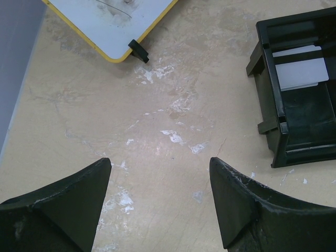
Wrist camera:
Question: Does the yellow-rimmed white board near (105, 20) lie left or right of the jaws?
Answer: left

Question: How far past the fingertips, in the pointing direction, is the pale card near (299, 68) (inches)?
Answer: 7 inches

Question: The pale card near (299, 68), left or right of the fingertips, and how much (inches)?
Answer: right by 8 inches

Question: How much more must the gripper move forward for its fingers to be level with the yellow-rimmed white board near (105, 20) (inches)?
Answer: 9 inches

